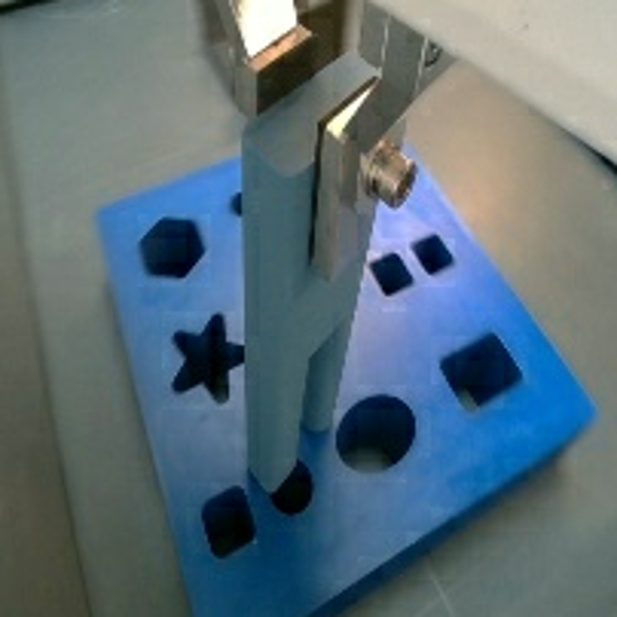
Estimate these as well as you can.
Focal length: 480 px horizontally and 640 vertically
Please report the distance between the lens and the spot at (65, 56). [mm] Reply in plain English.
The spot at (65, 56) appears at a camera distance of 478mm.
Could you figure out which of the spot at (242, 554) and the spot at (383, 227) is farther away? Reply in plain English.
Between the spot at (242, 554) and the spot at (383, 227), the greater distance from the camera belongs to the spot at (383, 227).
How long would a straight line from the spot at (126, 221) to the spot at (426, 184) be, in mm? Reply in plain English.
The estimated distance from the spot at (426, 184) to the spot at (126, 221) is 210mm.
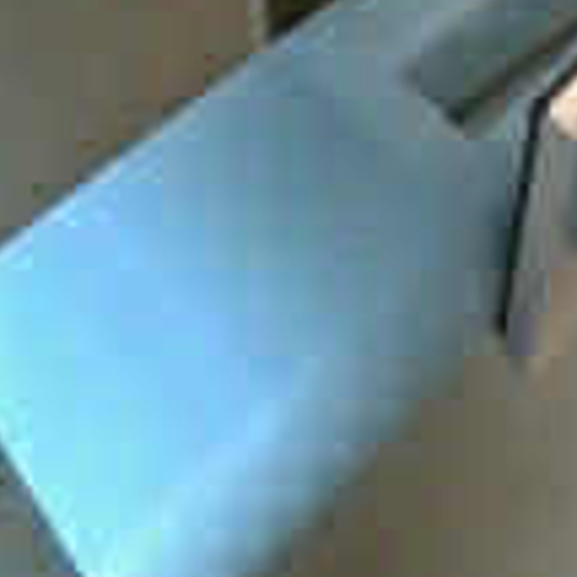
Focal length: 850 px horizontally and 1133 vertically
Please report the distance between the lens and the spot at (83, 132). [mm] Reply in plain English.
The spot at (83, 132) appears at a camera distance of 270mm.
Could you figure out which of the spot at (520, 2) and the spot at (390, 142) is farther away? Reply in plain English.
Between the spot at (520, 2) and the spot at (390, 142), the greater distance from the camera belongs to the spot at (520, 2).
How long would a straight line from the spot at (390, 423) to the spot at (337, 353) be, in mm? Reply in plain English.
The estimated distance from the spot at (337, 353) to the spot at (390, 423) is 14mm.
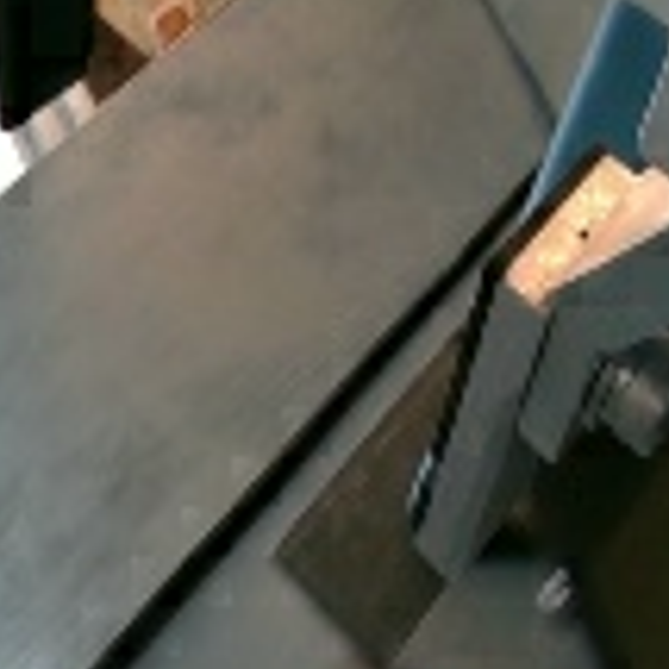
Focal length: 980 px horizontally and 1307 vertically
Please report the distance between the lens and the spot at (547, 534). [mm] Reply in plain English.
The spot at (547, 534) appears at a camera distance of 196mm.
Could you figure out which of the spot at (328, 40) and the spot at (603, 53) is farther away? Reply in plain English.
Between the spot at (328, 40) and the spot at (603, 53), the greater distance from the camera belongs to the spot at (328, 40).
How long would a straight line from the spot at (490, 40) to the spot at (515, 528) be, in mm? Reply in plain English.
The estimated distance from the spot at (515, 528) to the spot at (490, 40) is 361mm.
